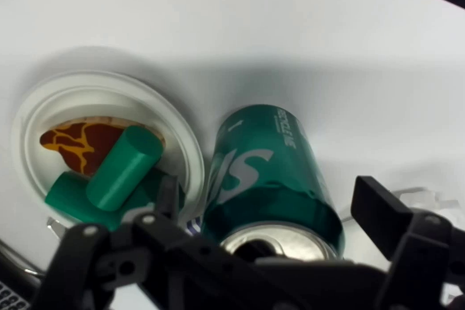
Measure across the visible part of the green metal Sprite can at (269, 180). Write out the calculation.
Real size ~ 5.9 cm
Edge pixels: (209, 175), (324, 186)
Apparent size = sqrt((324 - 209)**2 + (186 - 175)**2) = 116 px
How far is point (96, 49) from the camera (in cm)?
22.2
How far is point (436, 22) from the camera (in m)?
0.198
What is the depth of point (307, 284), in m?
0.087
